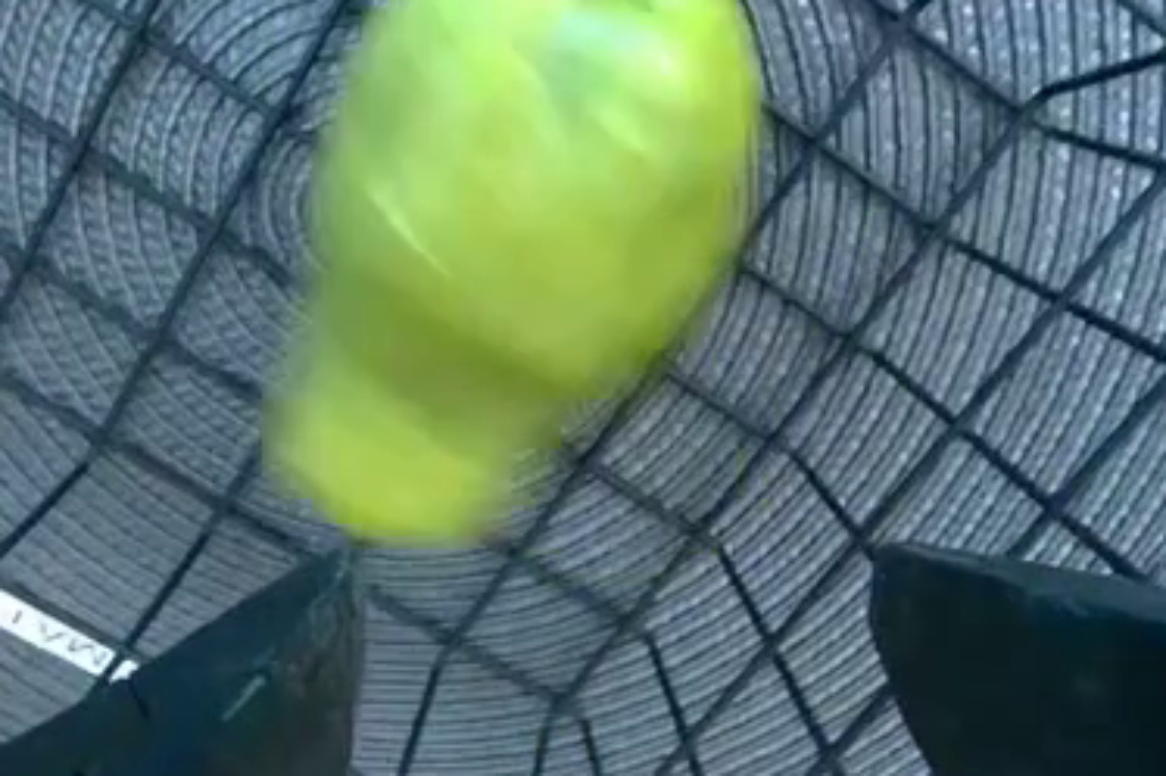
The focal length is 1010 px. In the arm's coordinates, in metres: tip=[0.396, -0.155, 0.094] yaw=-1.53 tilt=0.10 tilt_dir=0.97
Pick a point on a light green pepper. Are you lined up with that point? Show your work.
Light green pepper: pixel (512, 194)
Where the gripper would land: (621, 358)
Offset right in the image: about -0.016 m
Offset up in the image: about 0.038 m
Image right, in the arm's axes = (cos(yaw), sin(yaw)) = (cos(-1.53), sin(-1.53)) = (0.041, -0.999)
Image up, in the arm's axes = (-sin(yaw), cos(yaw)) = (0.999, 0.041)
Move = offset right * image right + offset up * image up = -0.016 * (0.041, -0.999) + 0.038 * (0.999, 0.041) = (0.037, 0.018) m
Goal = tip + move = (0.396, -0.155) + (0.037, 0.018) = (0.433, -0.137) m
Distance to move = sqrt(0.037^2 + 0.018^2) = 0.041 m
Lined up (within 0.02 m)? 0.041 >= 0.02, so no
